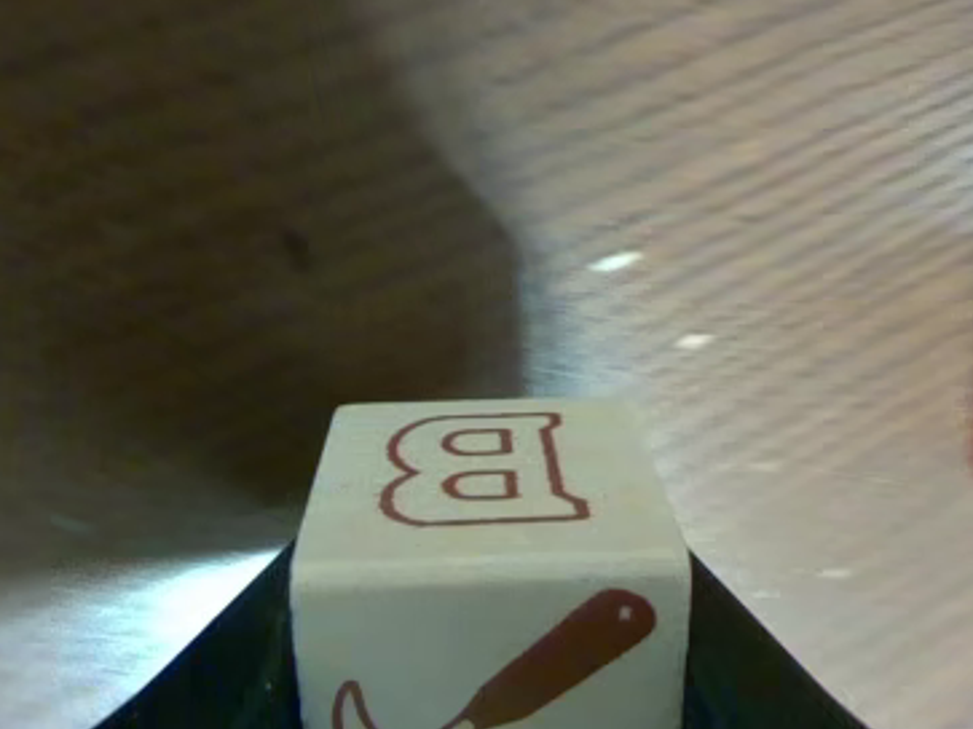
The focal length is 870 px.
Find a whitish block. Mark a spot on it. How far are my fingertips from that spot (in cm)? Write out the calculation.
Where the fingertips would meet: pixel (476, 578), depth ~ 9.5 cm
Whitish block: pixel (489, 572), depth ~ 6.7 cm
Forward = object depth - fingertip depth = 6.7 - 9.5 = -2.8 cm
Right of the fingertips ~ 0.1 cm
Down from the fingertips ~ -1.0 cm
Distance = sqrt(forward**2 + right**2 + down**2) = sqrt((-2.8)**2 + 0.1**2 + (-1.0)**2) = 3.0 cm
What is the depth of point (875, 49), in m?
0.111
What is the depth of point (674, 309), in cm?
11.2
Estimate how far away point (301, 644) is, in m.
0.068
